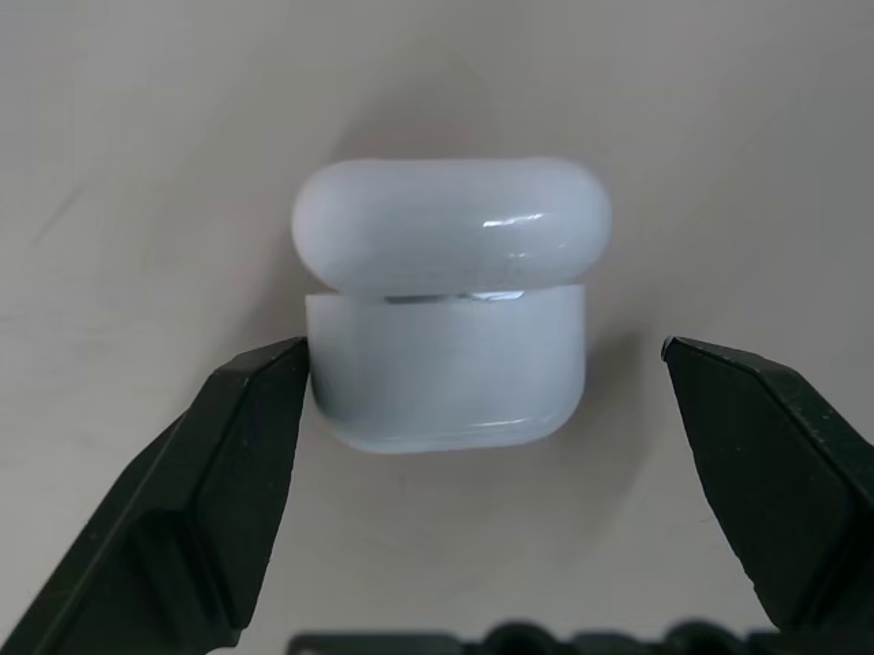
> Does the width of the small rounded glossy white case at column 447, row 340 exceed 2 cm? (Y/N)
Y.
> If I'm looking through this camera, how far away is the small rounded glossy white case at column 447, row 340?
Roughly 8.5 cm.
